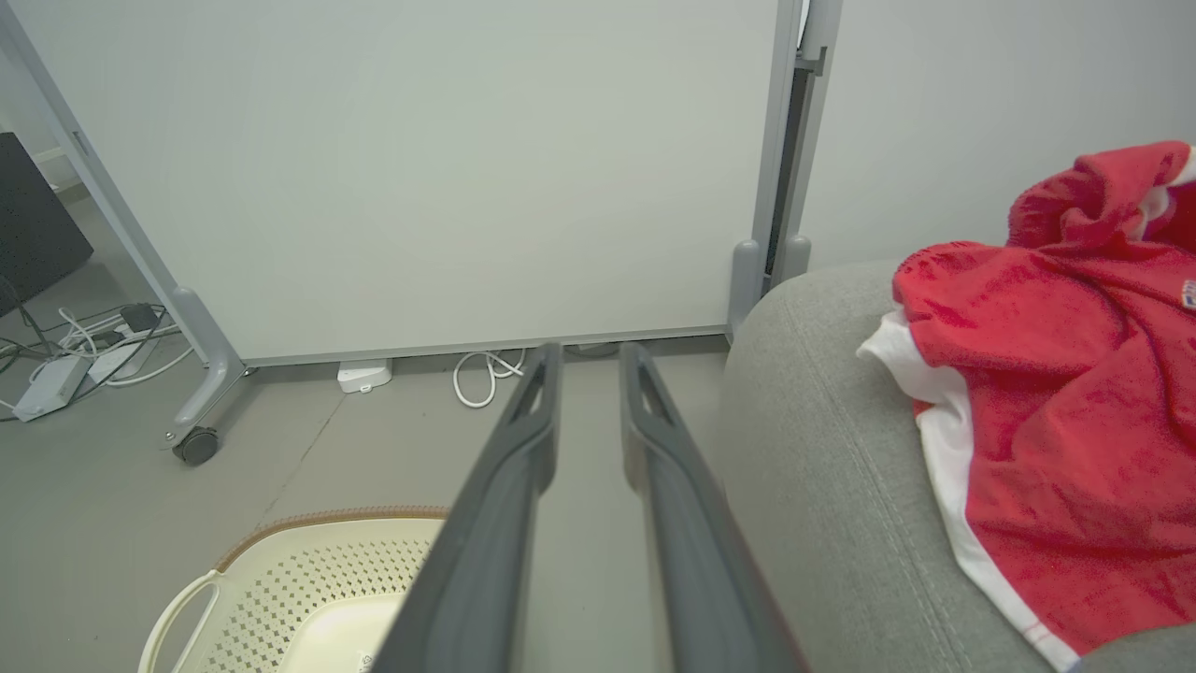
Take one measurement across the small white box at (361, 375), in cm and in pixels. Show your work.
Real span ≈ 9.8 cm
Edges: (337, 377), (391, 374)
Span in pixels = √((391 − 337)² + (377 − 374)²) = 54 px
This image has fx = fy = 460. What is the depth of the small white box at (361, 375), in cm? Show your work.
Depth = focal length × real span ÷ span in pixels = 460 × 9.8 ÷ 54 = 83.5 cm
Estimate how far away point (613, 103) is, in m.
0.593
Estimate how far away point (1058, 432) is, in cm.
19.0
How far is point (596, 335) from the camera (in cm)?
82.1
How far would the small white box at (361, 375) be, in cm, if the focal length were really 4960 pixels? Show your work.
Depth = focal length × real span ÷ span in pixels = 4960 × 9.8 ÷ 54 = 900.1 cm
